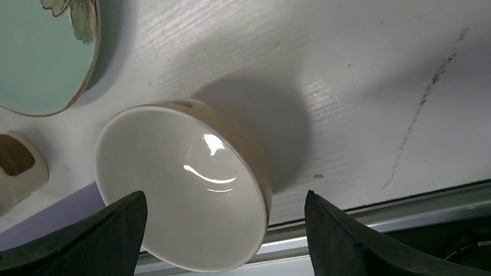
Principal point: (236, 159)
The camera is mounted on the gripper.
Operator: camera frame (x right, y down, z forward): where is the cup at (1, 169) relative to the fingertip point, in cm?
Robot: [-20.4, -0.9, 14.9]
